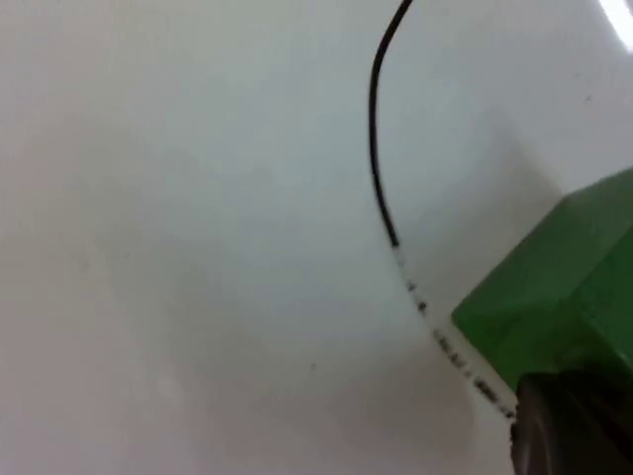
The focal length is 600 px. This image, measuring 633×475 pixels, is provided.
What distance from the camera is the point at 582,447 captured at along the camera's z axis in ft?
0.290

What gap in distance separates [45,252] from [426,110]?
0.108 metres

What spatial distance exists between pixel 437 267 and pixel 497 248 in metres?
0.019

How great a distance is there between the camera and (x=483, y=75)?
0.181 metres

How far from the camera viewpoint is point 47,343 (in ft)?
0.468

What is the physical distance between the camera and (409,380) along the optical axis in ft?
0.519

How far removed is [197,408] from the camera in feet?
0.480

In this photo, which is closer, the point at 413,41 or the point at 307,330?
the point at 307,330

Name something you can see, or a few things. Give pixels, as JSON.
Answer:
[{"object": "green cube", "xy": [559, 297]}]

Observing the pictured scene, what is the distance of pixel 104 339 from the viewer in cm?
14.5

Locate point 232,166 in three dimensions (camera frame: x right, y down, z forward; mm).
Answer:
(-23, -21, 160)

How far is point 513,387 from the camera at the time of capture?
0.148m

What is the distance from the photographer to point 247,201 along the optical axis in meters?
0.159

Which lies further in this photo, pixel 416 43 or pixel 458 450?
pixel 416 43

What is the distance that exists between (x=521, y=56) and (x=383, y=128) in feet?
0.168

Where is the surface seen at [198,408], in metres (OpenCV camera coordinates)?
(-0.029, 0.038, 0.146)

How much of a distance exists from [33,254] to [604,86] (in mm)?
170
